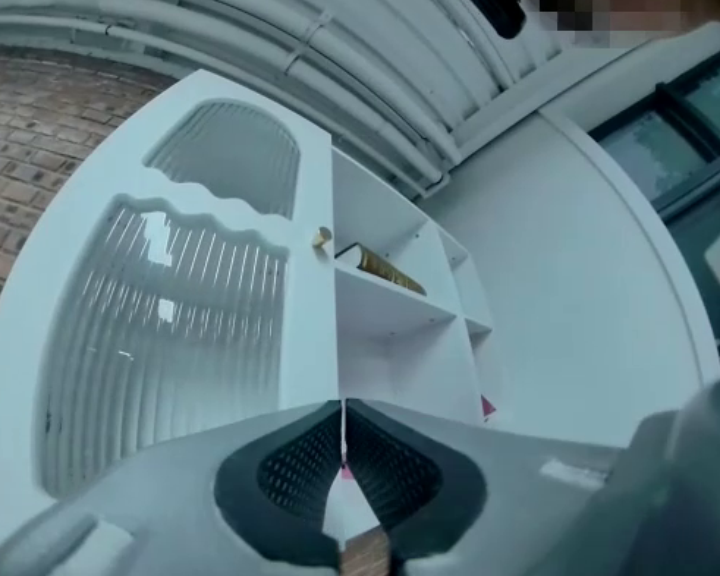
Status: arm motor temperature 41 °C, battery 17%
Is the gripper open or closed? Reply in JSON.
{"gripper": "closed"}
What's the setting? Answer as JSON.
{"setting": "a room with a brick wall, a window and exposed pipes overhead"}
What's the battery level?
The battery is at 17%.
Checking: how far is the surface at <380, 112> from my camera right now?
119.3 cm
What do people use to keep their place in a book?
A bookmark
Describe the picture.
A gripper with dark textured pads is in front of a white cabinet that has a ribbed-glass door and open shelves, with a brick wall to the left.
